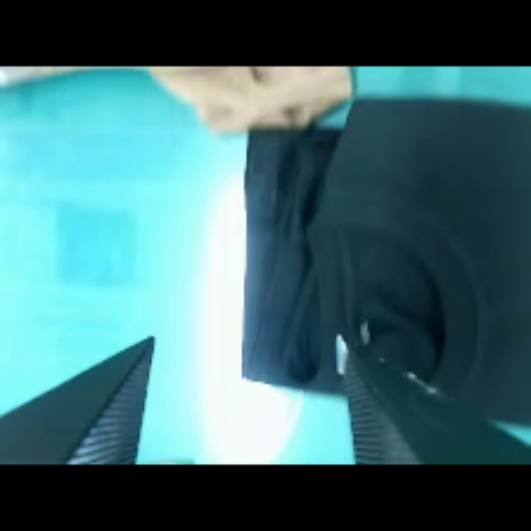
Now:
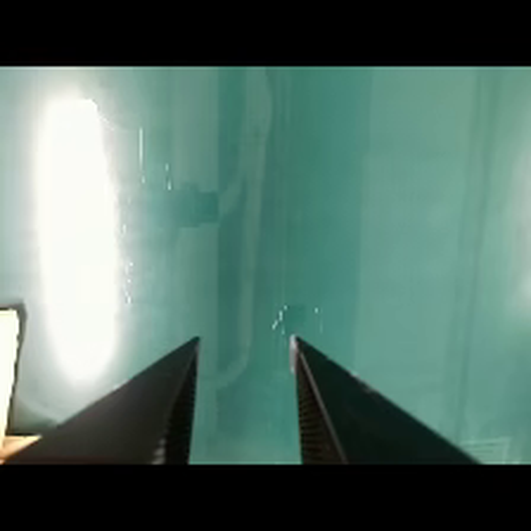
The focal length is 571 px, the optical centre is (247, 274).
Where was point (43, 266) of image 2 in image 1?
[218, 434]
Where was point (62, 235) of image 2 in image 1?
[239, 405]
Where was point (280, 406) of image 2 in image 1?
out of view
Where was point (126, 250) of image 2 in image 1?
[302, 425]
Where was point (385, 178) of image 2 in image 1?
out of view
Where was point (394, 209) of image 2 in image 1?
out of view
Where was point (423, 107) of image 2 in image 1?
out of view
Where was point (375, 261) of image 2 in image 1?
out of view
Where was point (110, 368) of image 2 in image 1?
out of view
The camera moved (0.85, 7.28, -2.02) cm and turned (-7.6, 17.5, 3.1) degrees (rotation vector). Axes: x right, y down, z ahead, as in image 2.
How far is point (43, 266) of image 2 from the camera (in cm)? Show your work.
Same point in image 1: (218, 434)
Lens distortion: small
Corrected for the turn = (218, 434) rotated by (7.6, -17.5, -3.1) degrees = (45, 368)
Shift in y = 368 - 266 = 102 px
Pixels from centre = 368 - 274 = 94 px
Depth = (focal length * move down - pixels from centre * move ahead) / shift = (571 * 7.28 - 94 * (-2.02)) / 102 = (4156.88 - (-189.88)) / 102 = 4346.76 / 102 = 42.6 cm
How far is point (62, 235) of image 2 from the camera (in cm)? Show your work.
Same point in image 1: (239, 405)
Lens distortion: small
Corrected for the turn = (239, 405) rotated by (7.6, -17.5, -3.1) degrees = (66, 336)
Shift in y = 336 - 235 = 101 px
Pixels from centre = 336 - 274 = 62 px
Depth = (focal length * move down - pixels from centre * move ahead) / shift = (571 * 7.28 - 62 * (-2.02)) / 101 = (4156.88 - (-125.24)) / 101 = 4282.12 / 101 = 42.4 cm
